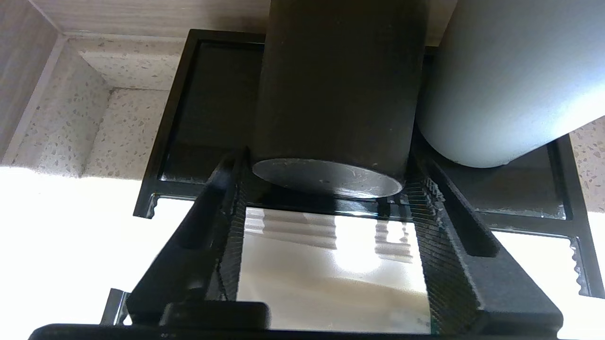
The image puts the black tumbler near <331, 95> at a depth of 9 cm.
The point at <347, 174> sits 10 cm from the camera.
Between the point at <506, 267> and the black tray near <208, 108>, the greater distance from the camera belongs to the black tray near <208, 108>.
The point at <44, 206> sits 19 cm from the camera.
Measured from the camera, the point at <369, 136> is 9 cm away.
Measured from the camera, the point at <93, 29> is 21 cm away.
